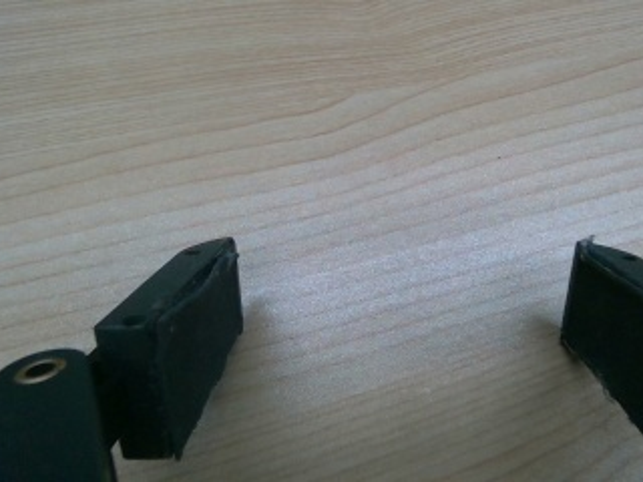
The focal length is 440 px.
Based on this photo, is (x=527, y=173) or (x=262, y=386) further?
(x=527, y=173)

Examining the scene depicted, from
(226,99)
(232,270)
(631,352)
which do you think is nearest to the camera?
(631,352)

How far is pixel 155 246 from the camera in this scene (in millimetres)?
123

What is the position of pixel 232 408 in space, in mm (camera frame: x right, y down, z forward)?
(-21, 39, 104)

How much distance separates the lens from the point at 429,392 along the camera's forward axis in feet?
0.334

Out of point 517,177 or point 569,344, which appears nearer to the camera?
point 569,344

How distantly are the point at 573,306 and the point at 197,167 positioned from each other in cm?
10.7

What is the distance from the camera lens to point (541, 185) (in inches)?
4.88

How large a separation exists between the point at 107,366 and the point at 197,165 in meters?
0.079

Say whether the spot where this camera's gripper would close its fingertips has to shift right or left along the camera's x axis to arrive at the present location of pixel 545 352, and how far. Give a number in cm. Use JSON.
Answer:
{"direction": "right", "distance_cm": 3.6}

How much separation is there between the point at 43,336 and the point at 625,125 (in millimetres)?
179

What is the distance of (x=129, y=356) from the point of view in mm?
66

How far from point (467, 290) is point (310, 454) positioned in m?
0.056

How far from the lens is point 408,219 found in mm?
122

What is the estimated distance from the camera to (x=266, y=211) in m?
0.126

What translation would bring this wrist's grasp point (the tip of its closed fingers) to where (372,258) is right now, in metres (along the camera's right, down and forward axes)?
(-0.006, -0.003, 0.006)

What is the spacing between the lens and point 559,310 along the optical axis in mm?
108

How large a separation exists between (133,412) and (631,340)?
0.079 meters

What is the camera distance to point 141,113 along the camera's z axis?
0.475 ft

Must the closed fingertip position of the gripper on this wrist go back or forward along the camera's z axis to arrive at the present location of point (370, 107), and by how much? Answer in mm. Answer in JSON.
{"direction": "forward", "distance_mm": 28}

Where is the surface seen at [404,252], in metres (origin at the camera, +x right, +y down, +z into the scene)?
(0.023, 0.003, 0.118)

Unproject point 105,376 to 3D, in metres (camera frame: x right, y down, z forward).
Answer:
(-0.032, 0.020, 0.067)

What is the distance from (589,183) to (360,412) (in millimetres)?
94

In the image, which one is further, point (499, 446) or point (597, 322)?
point (499, 446)

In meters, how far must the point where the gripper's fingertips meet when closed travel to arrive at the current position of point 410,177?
0.031

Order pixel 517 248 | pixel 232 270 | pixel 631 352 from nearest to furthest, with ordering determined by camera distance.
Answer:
pixel 631 352, pixel 232 270, pixel 517 248

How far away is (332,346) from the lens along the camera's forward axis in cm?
10.8
